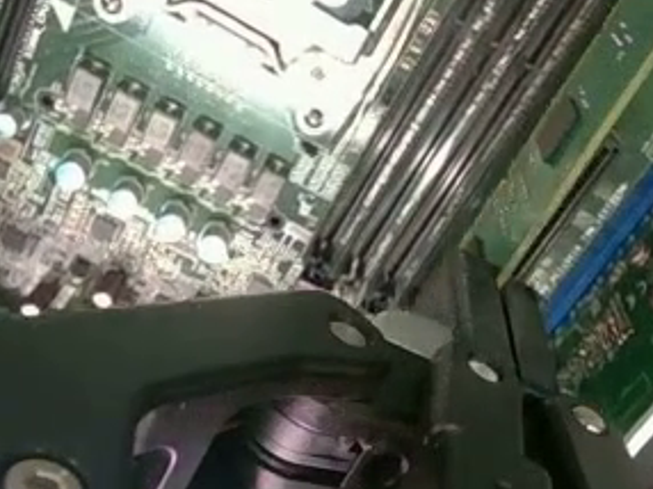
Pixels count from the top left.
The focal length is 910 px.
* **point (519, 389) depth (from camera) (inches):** 4.8
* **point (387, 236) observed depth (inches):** 10.0
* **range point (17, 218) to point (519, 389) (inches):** 7.2
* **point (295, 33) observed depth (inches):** 9.0
